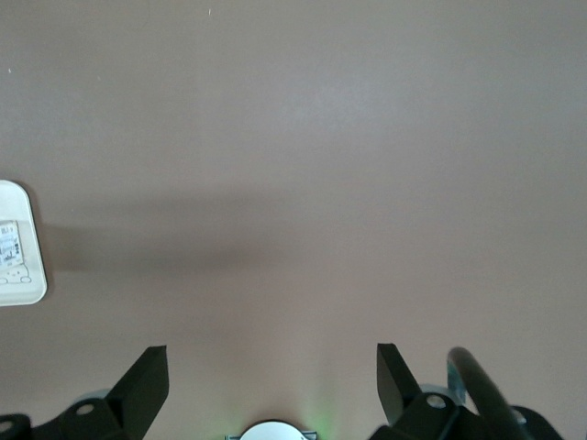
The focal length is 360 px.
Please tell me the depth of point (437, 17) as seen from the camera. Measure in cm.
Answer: 56.4 centimeters
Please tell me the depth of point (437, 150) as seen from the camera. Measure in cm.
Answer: 61.1 centimeters
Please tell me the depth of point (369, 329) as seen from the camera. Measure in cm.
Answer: 68.1 centimeters
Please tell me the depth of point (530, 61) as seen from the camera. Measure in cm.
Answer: 58.5 centimeters
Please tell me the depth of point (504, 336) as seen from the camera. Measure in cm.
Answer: 69.9 centimeters
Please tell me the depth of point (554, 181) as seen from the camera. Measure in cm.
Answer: 63.2 centimeters
